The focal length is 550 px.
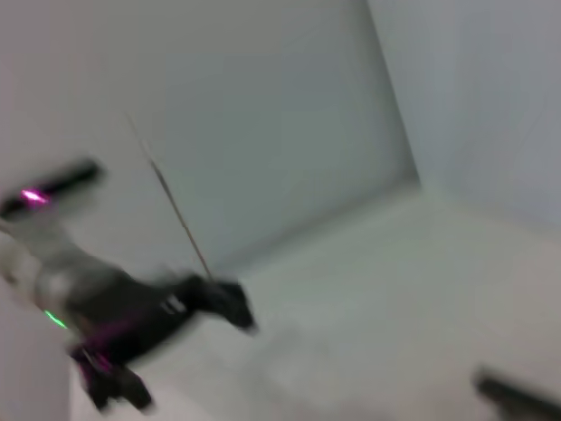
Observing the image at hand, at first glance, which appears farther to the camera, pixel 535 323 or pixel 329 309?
pixel 329 309

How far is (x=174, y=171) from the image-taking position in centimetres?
76.9

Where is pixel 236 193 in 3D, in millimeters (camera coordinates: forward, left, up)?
(806, 65, 25)

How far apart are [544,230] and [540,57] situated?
0.227 m

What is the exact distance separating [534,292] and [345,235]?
314mm

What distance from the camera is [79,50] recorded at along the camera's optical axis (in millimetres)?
688

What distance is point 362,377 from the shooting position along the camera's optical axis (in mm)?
541

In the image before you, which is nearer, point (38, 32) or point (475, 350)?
point (475, 350)

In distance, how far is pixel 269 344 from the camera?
642 millimetres

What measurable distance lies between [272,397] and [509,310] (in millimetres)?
258

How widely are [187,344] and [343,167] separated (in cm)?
35.0

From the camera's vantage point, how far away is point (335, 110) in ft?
2.648

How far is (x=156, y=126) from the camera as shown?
2.438 ft

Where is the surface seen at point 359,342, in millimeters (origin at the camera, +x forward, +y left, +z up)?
(590, -85, -143)

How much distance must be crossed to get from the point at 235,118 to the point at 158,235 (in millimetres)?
202

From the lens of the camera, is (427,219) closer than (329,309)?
No

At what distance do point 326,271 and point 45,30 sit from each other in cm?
46.6

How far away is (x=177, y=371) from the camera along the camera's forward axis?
25.80 inches

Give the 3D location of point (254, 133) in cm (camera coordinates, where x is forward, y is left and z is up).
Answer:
(78.4, 3.7, 11.0)

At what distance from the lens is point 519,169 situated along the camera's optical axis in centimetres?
64.7

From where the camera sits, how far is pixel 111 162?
742 mm

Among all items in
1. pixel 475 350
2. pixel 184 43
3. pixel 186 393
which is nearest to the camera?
pixel 475 350

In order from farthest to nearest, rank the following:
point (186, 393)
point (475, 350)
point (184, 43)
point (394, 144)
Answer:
point (394, 144), point (184, 43), point (186, 393), point (475, 350)
